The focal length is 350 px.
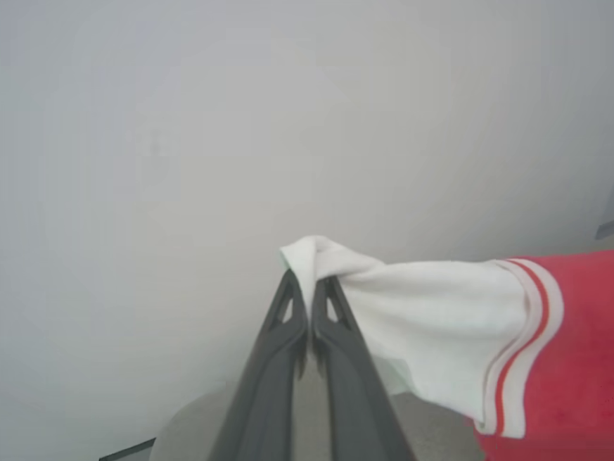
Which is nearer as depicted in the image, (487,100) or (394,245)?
(487,100)

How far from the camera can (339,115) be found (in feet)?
1.400

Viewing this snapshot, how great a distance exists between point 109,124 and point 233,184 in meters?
0.149

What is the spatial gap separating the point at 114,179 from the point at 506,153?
21.72 inches

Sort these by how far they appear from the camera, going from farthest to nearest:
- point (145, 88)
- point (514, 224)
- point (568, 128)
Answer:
point (514, 224) > point (568, 128) > point (145, 88)

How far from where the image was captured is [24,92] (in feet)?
1.037

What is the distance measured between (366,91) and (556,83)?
0.289 meters

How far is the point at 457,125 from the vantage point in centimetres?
47.5

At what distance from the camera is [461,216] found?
1.935 ft

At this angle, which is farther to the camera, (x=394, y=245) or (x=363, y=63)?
(x=394, y=245)

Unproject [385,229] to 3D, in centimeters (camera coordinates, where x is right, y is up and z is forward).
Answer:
(13.0, 0.1, 56.5)

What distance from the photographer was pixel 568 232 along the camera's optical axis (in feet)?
2.289

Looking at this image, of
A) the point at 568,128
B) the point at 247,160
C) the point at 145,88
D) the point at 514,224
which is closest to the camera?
the point at 145,88

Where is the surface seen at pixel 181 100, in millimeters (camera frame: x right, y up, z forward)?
(-135, 140, 369)

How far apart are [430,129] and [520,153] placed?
0.182 m

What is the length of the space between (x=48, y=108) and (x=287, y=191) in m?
0.273

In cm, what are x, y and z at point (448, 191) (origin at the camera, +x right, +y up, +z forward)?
(22.9, 6.3, 55.1)

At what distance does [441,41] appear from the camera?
0.398 m

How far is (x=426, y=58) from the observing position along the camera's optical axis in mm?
407

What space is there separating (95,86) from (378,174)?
0.357 m

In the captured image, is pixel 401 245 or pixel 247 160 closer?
pixel 247 160

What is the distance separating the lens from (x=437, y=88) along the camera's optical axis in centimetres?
43.4

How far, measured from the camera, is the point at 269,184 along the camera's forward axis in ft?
1.491
